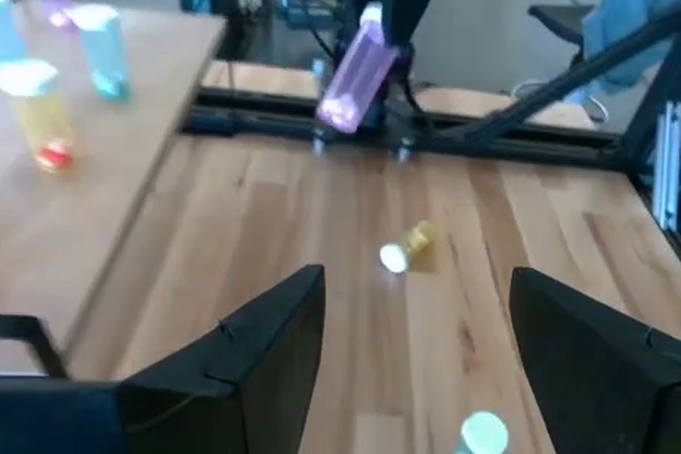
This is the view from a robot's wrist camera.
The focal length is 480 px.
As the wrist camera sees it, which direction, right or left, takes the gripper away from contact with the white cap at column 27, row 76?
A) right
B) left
A) right
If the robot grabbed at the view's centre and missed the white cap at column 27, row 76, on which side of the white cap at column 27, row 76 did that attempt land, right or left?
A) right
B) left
A) right
